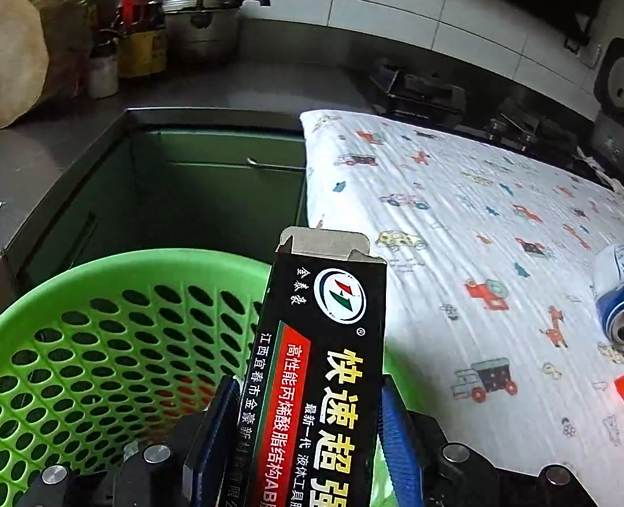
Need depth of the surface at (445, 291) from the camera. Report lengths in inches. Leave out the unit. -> 10.2
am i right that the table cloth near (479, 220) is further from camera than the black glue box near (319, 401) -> Yes
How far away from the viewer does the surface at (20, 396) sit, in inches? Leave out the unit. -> 6.4
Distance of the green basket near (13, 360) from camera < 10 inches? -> Yes
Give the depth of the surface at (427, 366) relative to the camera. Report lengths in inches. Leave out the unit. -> 8.1
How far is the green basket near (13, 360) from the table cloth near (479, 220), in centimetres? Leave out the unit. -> 42.8
